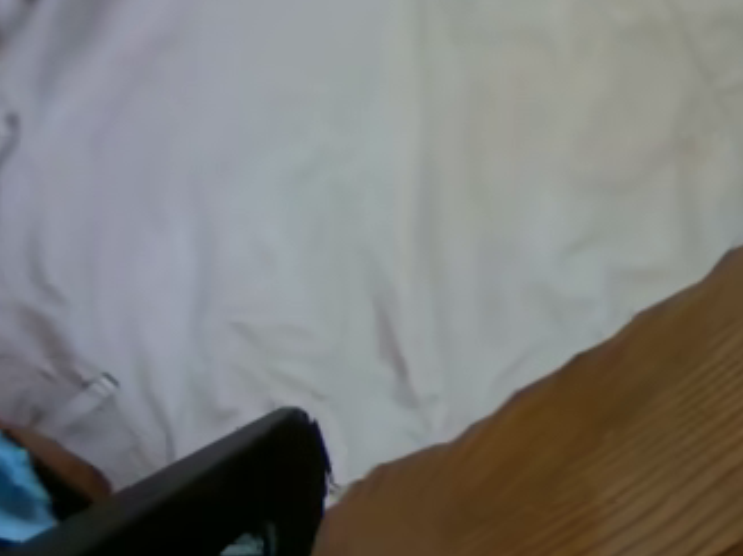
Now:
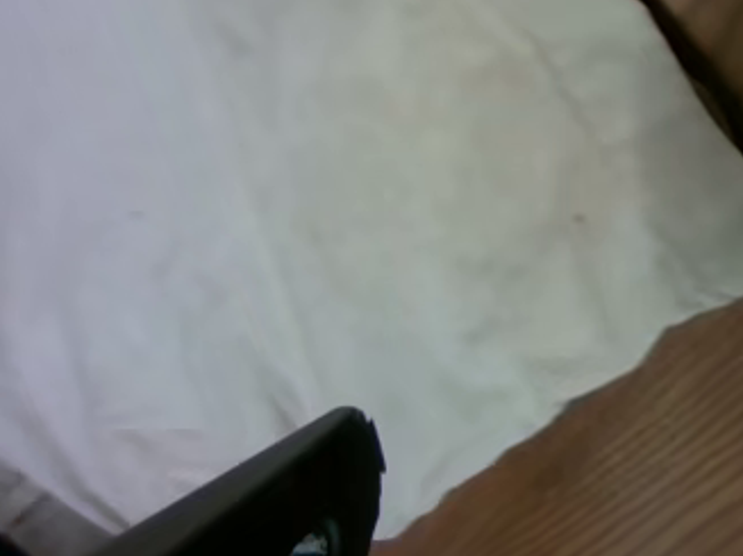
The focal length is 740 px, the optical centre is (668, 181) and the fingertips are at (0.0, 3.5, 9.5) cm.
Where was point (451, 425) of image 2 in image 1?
[533, 327]
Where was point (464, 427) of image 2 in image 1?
[545, 329]
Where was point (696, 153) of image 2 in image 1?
out of view
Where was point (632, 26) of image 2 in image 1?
out of view
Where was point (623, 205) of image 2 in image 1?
[725, 136]
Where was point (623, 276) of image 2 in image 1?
[713, 194]
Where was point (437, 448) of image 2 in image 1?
[516, 347]
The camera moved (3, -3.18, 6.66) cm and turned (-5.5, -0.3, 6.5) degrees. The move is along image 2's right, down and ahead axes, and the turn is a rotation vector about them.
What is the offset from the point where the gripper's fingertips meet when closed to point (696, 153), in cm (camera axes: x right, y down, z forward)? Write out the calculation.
In image 1: out of view, so can't triangulate
Estimated depth ≈ 17.1 cm
Right of the camera = (x − centre x) × depth / focal length = (696 − 668) × 17.1 / 740 = 0.6 cm
Down from the camera = (y − centre y) × depth / focal length = (153 − 181) × 17.1 / 740 = -0.6 cm
Offset = (right, down, depth) − fingertips = (0.6, -0.6, 17.1) − (0.0, 3.5, 9.5) = (0.6, -4.1, 7.6) cm
Would closing now pinch that exact spot? no
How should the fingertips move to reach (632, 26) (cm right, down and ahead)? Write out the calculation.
In image 1: out of view, so can't triangulate
Estimated depth ≈ 15.8 cm
Right of the camera = (x − centre x) × depth / focal length = (632 − 668) × 15.8 / 740 = -0.8 cm
Down from the camera = (y − centre y) × depth / focal length = (26 − 181) × 15.8 / 740 = -3.3 cm
Offset = (right, down, depth) − fingertips = (-0.8, -3.3, 15.8) − (0.0, 3.5, 9.5) = (-0.8, -6.8, 6.3) cm
Would closing now pinch that exact spot? no
